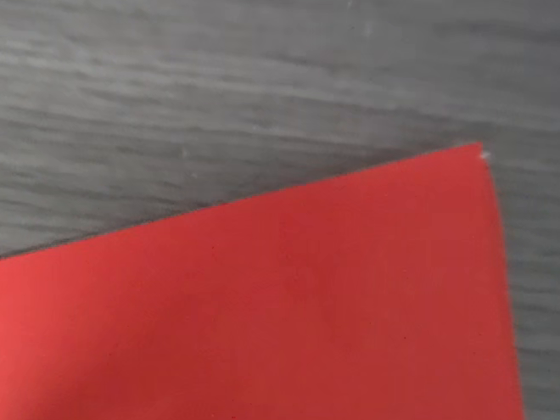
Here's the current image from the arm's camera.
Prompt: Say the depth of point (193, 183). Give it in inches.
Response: 4.4 inches

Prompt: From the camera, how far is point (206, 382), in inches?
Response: 4.4 inches

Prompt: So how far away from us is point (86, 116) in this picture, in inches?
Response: 4.2 inches

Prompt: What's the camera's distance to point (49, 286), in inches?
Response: 4.1 inches

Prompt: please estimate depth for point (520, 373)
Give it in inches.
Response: 4.8 inches

